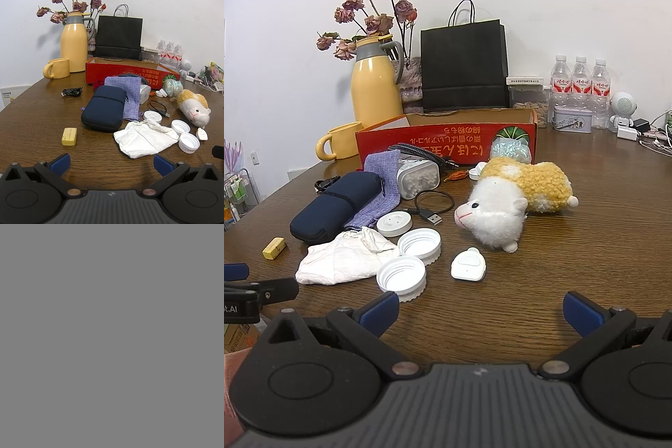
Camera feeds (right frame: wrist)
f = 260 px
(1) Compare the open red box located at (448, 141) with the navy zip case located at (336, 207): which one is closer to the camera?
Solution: The navy zip case
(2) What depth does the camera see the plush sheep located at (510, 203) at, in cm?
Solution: Approximately 22.6 centimeters
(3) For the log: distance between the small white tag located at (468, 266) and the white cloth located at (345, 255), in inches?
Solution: Approximately 4.9 inches
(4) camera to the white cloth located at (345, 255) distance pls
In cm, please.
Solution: Approximately 22.7 centimeters
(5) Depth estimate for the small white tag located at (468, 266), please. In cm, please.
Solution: Approximately 20.9 centimeters
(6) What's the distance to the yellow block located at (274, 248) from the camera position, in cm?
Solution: Approximately 24.3 centimeters
